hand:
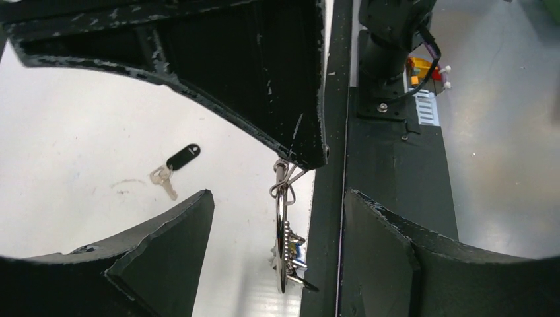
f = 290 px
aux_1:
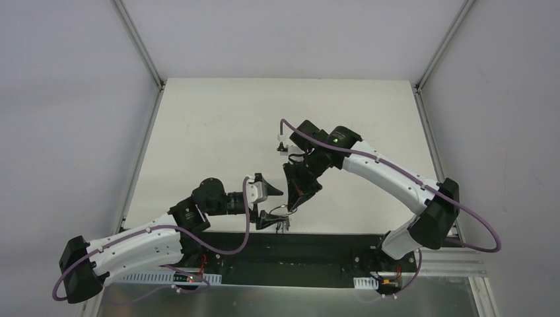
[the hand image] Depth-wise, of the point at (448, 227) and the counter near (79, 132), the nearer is the point at (448, 227).
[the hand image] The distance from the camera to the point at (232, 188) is 35.2 cm.
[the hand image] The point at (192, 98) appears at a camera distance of 11.4 cm.
